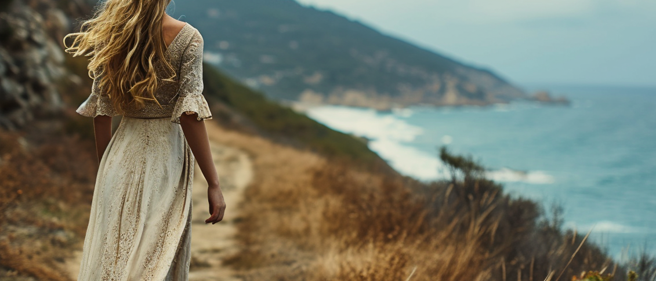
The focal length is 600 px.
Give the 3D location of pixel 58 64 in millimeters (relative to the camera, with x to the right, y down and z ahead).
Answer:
(-7620, -2162, 16590)

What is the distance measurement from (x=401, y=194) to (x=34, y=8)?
52.2 feet

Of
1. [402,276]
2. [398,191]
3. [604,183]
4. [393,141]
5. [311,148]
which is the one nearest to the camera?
[402,276]

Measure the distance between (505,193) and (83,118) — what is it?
8.46m

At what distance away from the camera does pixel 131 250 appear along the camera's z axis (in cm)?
275

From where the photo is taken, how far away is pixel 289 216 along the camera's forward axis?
8898 millimetres

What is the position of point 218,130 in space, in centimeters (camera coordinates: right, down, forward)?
(-475, -43, 2567)

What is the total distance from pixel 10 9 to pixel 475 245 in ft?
41.4

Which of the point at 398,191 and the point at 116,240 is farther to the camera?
the point at 398,191

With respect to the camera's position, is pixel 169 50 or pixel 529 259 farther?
pixel 529 259

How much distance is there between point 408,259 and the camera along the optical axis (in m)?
5.35

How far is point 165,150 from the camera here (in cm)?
282

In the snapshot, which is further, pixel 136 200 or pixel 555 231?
pixel 555 231

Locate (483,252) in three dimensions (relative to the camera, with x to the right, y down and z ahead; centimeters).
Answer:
(166, 120, 648)

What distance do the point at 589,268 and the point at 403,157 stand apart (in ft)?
167

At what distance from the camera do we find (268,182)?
12249 mm

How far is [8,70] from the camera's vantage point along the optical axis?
39.4 feet

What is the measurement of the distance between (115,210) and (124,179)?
148 mm

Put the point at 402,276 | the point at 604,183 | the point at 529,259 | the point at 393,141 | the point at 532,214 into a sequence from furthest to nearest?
the point at 393,141, the point at 604,183, the point at 532,214, the point at 529,259, the point at 402,276

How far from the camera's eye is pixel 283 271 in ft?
20.6

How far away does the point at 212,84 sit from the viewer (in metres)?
41.2

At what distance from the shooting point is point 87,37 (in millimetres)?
2758

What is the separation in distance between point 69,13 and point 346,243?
21.9 meters
